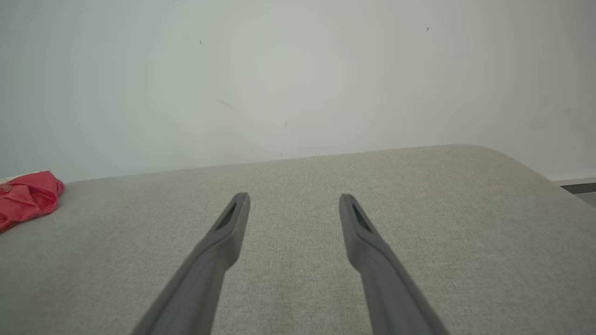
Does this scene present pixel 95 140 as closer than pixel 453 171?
No

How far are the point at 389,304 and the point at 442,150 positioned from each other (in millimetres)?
414

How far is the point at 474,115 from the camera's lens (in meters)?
0.612

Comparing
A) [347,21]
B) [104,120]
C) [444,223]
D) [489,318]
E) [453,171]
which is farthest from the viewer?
[104,120]

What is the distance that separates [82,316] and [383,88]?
0.671 m

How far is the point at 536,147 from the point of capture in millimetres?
654

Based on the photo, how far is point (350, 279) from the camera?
19.8 centimetres

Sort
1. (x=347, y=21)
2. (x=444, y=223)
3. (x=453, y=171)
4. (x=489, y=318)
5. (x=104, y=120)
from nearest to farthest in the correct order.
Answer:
(x=489, y=318) → (x=444, y=223) → (x=453, y=171) → (x=347, y=21) → (x=104, y=120)

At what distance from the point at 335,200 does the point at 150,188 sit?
34.3cm

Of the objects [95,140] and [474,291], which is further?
[95,140]

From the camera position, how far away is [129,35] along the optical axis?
56.0 cm

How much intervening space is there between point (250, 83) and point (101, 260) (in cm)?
48.4

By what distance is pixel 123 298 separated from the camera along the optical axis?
218 mm

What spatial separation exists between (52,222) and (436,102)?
859mm

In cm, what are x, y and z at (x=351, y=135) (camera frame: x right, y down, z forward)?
(15.8, -8.8, 66.3)

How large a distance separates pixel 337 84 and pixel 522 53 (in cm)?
45.0

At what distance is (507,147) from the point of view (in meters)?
0.655

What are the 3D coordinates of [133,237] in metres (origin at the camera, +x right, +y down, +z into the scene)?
(-0.211, 0.094, 0.295)

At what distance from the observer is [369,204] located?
0.919 ft

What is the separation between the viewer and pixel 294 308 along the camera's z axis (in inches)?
7.19

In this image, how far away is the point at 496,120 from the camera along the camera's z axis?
615mm

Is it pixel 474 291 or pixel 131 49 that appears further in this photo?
pixel 131 49

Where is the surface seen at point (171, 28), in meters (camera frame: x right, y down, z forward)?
(-0.302, -0.333, 0.546)
